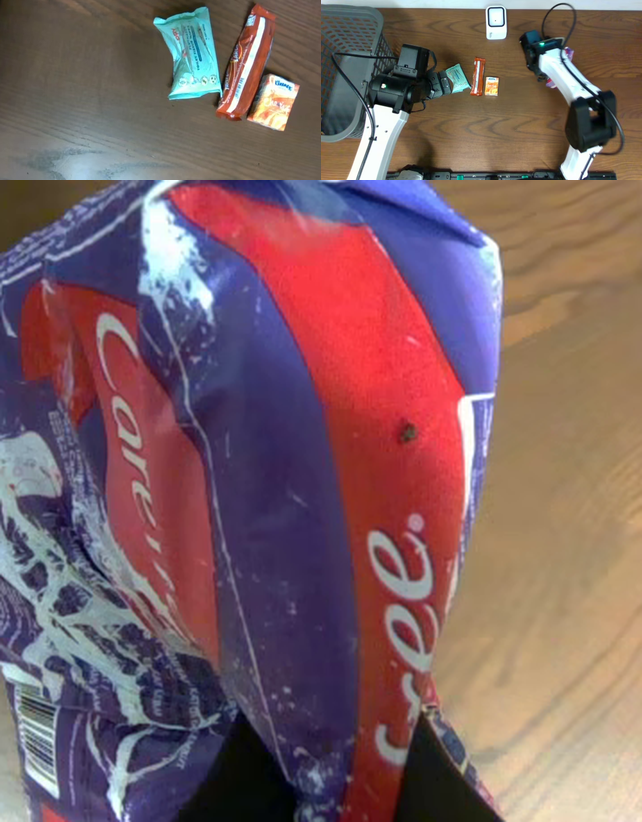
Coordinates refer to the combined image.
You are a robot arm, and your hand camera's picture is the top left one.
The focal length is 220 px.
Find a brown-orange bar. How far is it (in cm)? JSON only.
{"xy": [245, 64], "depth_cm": 31.1}
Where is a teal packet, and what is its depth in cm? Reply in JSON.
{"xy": [189, 54], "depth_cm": 28.6}
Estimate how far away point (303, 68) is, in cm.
35.7
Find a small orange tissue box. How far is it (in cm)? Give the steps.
Position in the image: (275, 101)
Edges: (264, 125), (282, 77)
Apparent span = √((282 − 264)² + (125 − 77)²) = 51 px
True span ≈ 7.5 cm
Depth = focal length × true span ÷ apparent span = 220 × 7.5 ÷ 51 = 32.4 cm
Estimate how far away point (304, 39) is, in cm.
35.3
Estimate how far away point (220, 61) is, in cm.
33.5
